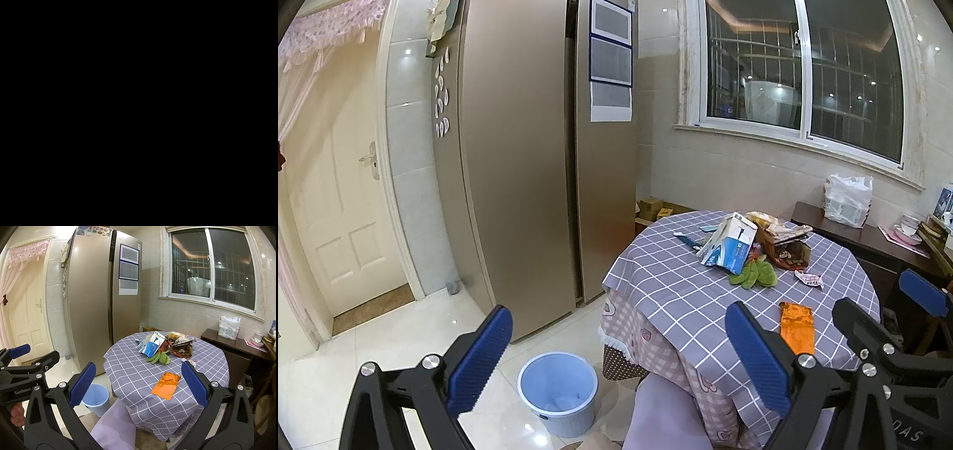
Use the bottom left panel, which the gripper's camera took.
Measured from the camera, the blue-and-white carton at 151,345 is 16.8in away.
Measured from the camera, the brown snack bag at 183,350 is 17.9in away.
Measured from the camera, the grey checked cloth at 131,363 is 14.8in away.
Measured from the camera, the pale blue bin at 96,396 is 31.5in away.
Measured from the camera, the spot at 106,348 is 46.3in away.
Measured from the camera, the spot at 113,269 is 37.3in away.
